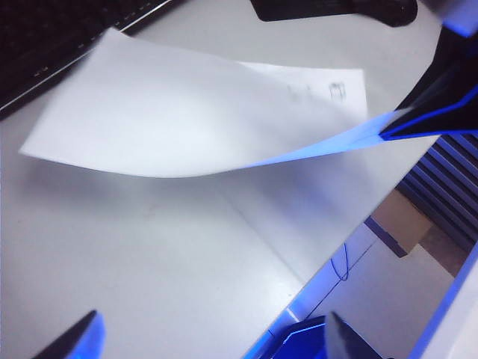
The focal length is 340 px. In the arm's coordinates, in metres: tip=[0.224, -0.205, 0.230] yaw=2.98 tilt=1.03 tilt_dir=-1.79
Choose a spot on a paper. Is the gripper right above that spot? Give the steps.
Paper: pixel (150, 110)
Going straight down, the gripper lands at: (202, 356)
Error right in the image ≈ -0.076 m
Error up in the image ≈ 0.233 m
Image right, in the arm's axes = (cos(yaw), sin(yaw)) = (cos(2.98), sin(2.98)) = (-0.987, 0.161)
Image up, in the arm's axes = (-sin(yaw), cos(yaw)) = (-0.161, -0.987)
Move = error right × image right + error up × image up = -0.076 × (-0.987, 0.161) + 0.233 × (-0.161, -0.987) = (0.037, -0.242) m
Target = tip + move = (0.224, -0.205) + (0.037, -0.242) = (0.261, -0.447) m
Distance to move = √(0.037² + (-0.242)²) = 0.245 m
Lined up (within 0.02 m)? 0.245 ≥ 0.02, so no
